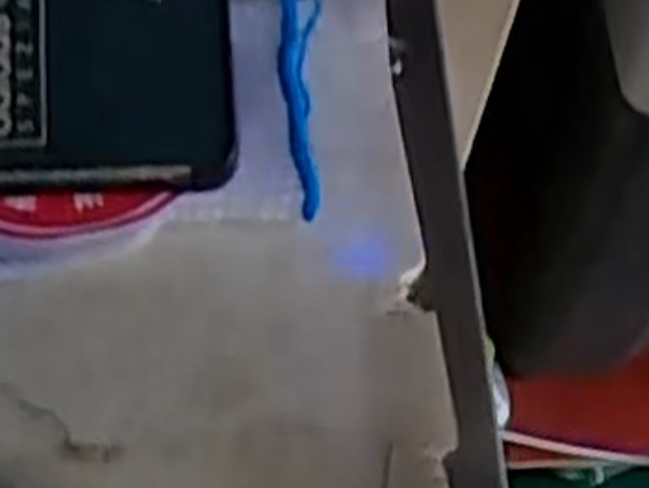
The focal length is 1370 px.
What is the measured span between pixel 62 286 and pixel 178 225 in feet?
0.124

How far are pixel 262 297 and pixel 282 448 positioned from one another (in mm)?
44

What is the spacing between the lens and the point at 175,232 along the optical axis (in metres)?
0.387

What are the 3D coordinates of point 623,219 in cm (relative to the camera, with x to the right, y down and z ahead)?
(18.0, -1.4, 84.4)

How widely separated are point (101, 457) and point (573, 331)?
679 millimetres

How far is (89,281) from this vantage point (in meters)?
0.376

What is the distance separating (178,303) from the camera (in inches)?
14.98

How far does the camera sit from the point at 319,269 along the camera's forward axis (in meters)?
0.390

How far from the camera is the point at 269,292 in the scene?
1.266 ft

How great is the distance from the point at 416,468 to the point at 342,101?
0.119m

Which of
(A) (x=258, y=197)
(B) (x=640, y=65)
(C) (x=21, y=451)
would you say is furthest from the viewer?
(B) (x=640, y=65)

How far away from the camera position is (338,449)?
1.207ft

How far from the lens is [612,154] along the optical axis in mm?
779

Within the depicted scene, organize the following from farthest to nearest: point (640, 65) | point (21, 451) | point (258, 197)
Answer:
point (640, 65), point (258, 197), point (21, 451)

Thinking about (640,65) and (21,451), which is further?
(640,65)

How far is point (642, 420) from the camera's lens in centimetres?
108.7

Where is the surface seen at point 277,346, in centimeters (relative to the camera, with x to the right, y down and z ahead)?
(-1.3, 2.8, 38.1)

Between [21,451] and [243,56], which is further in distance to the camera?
[243,56]

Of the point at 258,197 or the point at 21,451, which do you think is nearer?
the point at 21,451

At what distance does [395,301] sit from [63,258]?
9.4cm

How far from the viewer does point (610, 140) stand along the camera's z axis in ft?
2.515

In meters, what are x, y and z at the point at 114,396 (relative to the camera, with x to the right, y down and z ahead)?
(-0.056, 0.041, 0.361)
